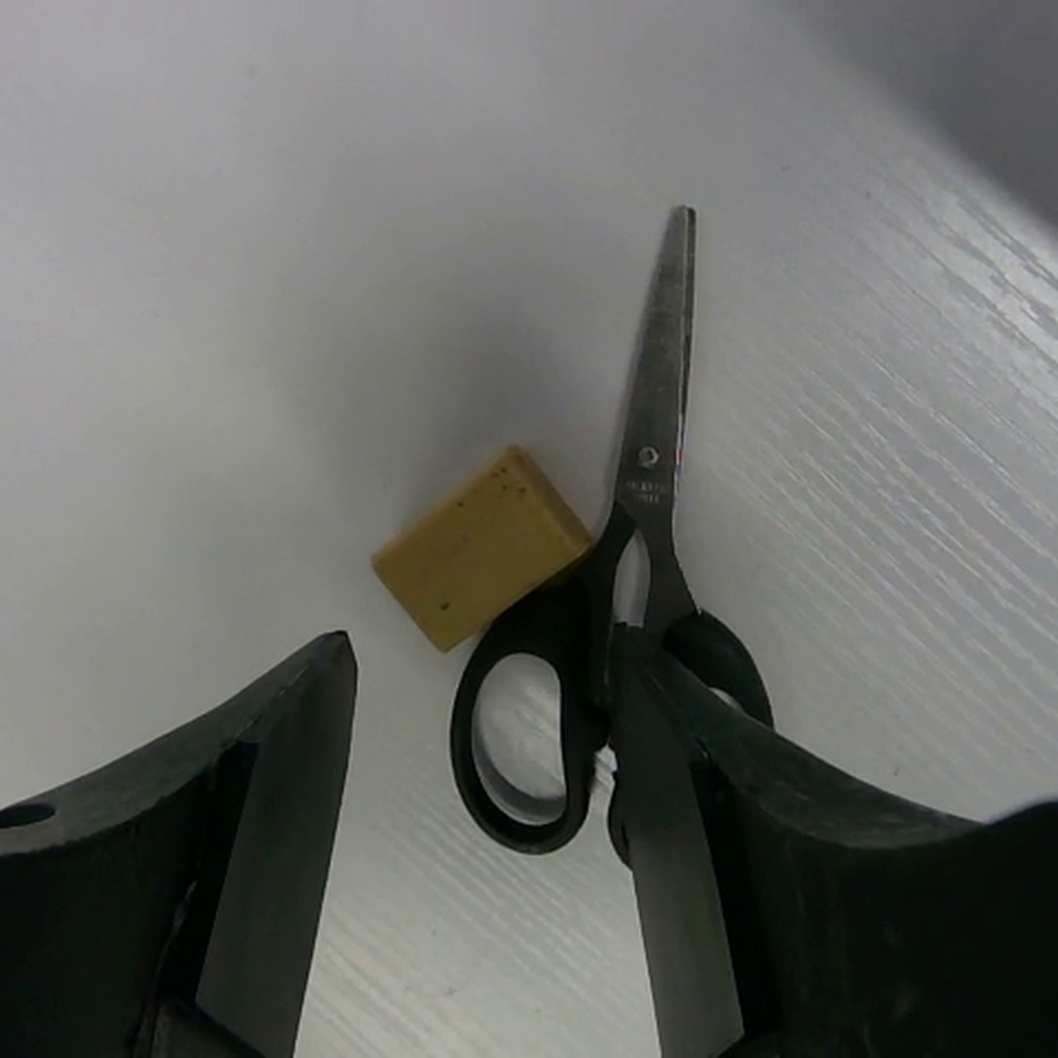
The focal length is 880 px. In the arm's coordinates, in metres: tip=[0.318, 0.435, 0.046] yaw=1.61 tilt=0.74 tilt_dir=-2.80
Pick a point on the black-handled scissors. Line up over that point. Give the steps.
Black-handled scissors: pixel (587, 640)
Going straight down, the gripper lands at: (495, 634)
Gap right in the picture: about 0.017 m
Gap up in the picture: about 0.000 m
Picture right, in the arm's axes = (cos(yaw), sin(yaw)) = (cos(1.61), sin(1.61)) = (-0.039, 0.999)
Picture up, in the arm's axes = (-sin(yaw), cos(yaw)) = (-0.999, -0.039)
Move = gap right * picture right + gap up * picture up = 0.017 * (-0.039, 0.999) + 0.000 * (-0.999, -0.039) = (-0.001, 0.017) m
New position = tip + move = (0.318, 0.435) + (-0.001, 0.017) = (0.317, 0.452) m
Distance to move = sqrt((-0.001)^2 + 0.017^2) = 0.017 m
Already lined up (within 0.02 m)? 0.017 < 0.02, so yes
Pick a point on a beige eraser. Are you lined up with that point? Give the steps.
Beige eraser: pixel (481, 549)
Going straight down, the gripper lands at: (495, 634)
Gap right in the picture: about 0.000 m
Gap up in the picture: about 0.017 m
Picture right, in the arm's axes = (cos(yaw), sin(yaw)) = (cos(1.61), sin(1.61)) = (-0.039, 0.999)
Picture up, in the arm's axes = (-sin(yaw), cos(yaw)) = (-0.999, -0.039)
Move = gap right * picture right + gap up * picture up = 0.000 * (-0.039, 0.999) + 0.017 * (-0.999, -0.039) = (-0.017, -0.001) m
New position = tip + move = (0.318, 0.435) + (-0.017, -0.001) = (0.301, 0.434) m
Distance to move = sqrt((-0.017)^2 + (-0.001)^2) = 0.017 m
Lined up (within 0.02 m)? 0.017 < 0.02, so yes
